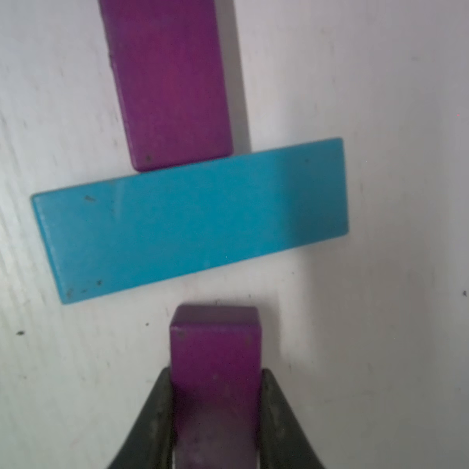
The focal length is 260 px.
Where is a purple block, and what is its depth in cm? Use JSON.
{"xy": [162, 34], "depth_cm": 6.9}
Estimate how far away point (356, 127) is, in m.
0.10
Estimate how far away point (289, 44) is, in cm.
8.8
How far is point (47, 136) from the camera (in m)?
0.08
